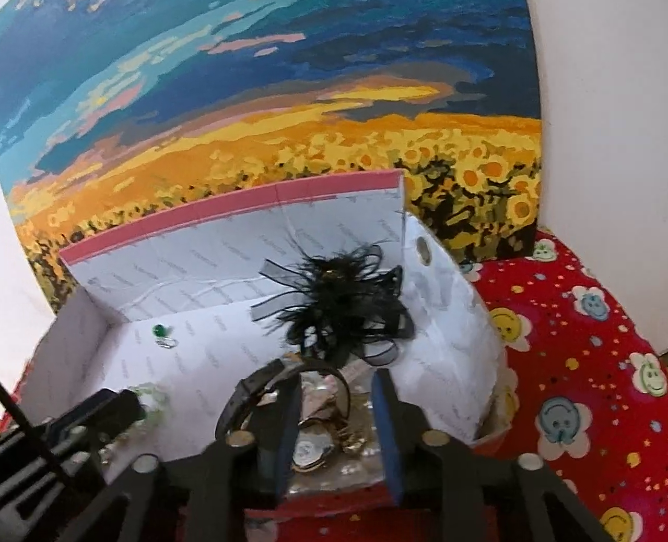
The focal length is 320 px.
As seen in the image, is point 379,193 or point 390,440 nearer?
point 390,440

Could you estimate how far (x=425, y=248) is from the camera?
0.189 metres

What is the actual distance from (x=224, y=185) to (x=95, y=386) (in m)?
0.182

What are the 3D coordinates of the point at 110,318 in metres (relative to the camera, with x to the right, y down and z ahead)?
(-0.205, 0.039, 0.240)

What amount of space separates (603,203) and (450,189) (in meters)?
0.229

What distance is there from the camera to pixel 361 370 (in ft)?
0.556

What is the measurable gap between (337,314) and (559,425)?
0.443ft

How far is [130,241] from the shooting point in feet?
0.653

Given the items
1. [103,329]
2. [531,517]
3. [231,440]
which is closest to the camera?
[531,517]

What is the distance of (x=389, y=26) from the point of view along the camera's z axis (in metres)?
0.160

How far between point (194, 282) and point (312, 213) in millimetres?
109

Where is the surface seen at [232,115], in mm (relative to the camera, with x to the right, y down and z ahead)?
(-66, -103, 185)

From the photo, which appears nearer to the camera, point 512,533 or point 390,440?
point 512,533

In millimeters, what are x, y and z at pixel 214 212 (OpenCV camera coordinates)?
(-76, -39, 195)

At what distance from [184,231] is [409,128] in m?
0.166

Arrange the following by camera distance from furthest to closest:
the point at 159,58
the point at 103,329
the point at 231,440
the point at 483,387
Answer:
the point at 103,329 > the point at 159,58 > the point at 483,387 > the point at 231,440

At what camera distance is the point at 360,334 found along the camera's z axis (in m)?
0.178

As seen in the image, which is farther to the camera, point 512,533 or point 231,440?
point 231,440

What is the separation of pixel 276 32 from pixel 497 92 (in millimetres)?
152

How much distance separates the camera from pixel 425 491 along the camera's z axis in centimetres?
5.9

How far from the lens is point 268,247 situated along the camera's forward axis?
216mm

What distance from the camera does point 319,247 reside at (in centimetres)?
21.7

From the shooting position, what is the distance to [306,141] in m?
0.197
